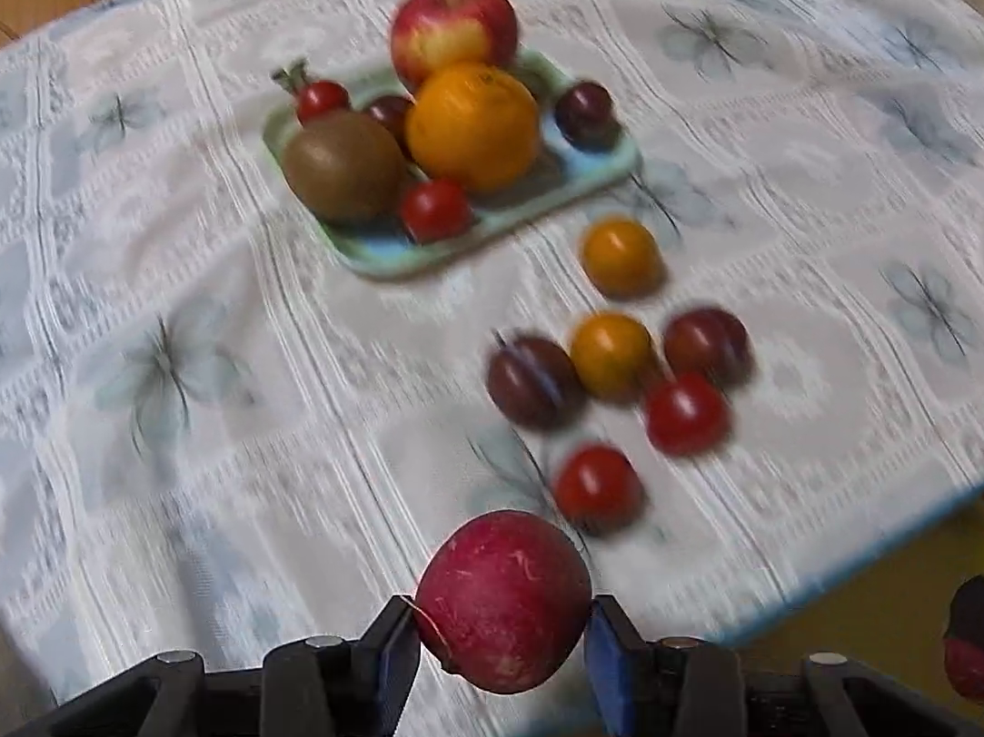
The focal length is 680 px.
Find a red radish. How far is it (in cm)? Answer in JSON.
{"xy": [503, 614], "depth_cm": 12.9}
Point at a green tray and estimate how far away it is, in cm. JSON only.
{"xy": [492, 230], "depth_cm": 32.8}
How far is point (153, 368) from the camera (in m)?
0.262
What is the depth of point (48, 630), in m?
0.241
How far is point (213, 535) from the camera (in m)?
0.247
